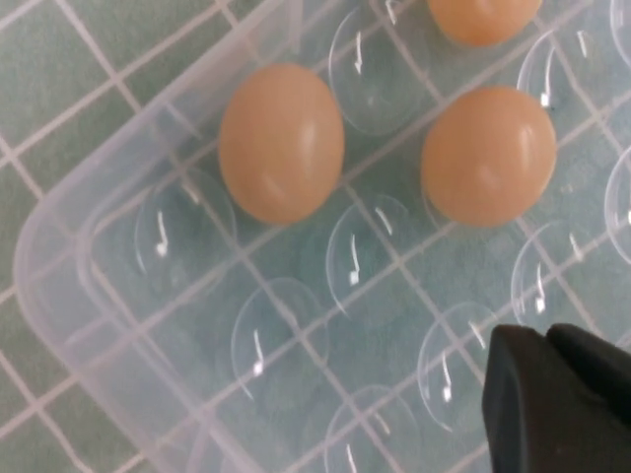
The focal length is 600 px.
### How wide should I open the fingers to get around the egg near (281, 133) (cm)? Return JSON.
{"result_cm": 4.0}

